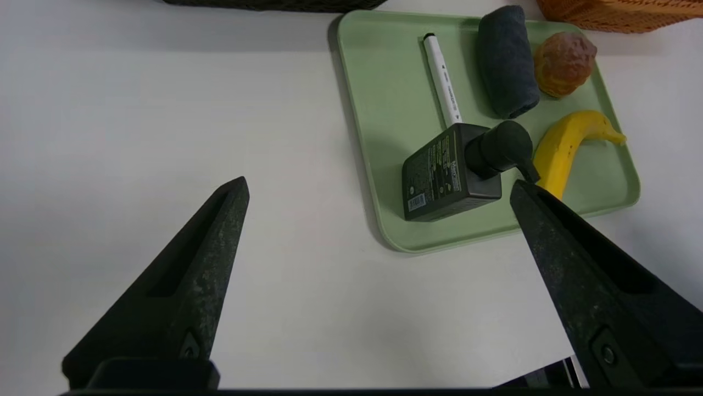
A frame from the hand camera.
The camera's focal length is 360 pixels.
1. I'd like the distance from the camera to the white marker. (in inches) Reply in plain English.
Roughly 15.4 in from the viewpoint.
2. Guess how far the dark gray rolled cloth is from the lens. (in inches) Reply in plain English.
Looks like 15.6 in.
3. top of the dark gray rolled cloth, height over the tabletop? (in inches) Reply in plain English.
Its top is 2.2 in up.
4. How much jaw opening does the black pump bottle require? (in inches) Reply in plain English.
Just about 2.6 in.
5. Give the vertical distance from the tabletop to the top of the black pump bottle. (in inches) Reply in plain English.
Its top is 5.5 in up.
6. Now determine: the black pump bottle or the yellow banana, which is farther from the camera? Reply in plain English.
The yellow banana, it's more distant.
